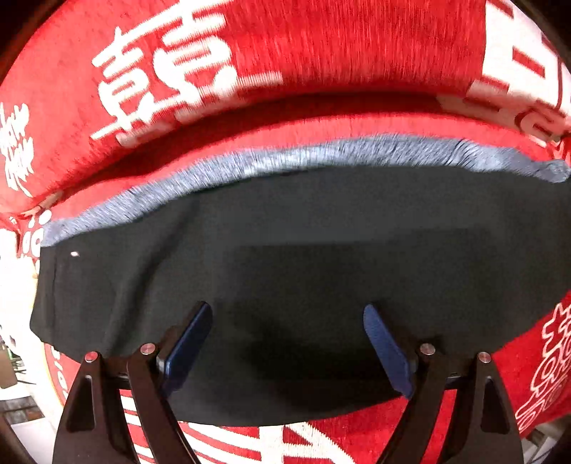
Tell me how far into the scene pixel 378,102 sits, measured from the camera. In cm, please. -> The depth of pixel 378,102 is 18.2cm.
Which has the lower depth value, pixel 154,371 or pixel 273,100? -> In the depth comparison of pixel 154,371 and pixel 273,100, the closer one is pixel 154,371.
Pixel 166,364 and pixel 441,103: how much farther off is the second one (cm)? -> Relative to pixel 166,364, pixel 441,103 is further back by 10.8cm.
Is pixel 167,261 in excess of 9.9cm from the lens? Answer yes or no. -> Yes
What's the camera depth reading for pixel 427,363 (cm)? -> The distance from the camera to pixel 427,363 is 6.3cm.
